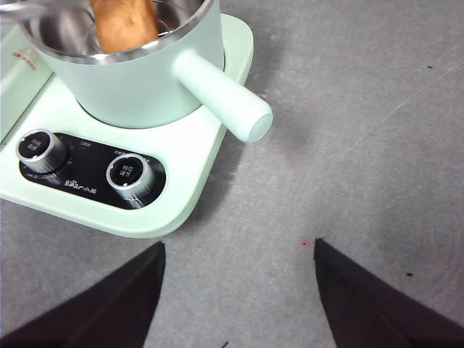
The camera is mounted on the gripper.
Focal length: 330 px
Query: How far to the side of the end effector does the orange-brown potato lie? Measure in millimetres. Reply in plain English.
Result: Should be 90 millimeters to the left.
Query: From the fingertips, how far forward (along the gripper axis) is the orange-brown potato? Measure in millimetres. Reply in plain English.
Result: Something like 183 millimeters.
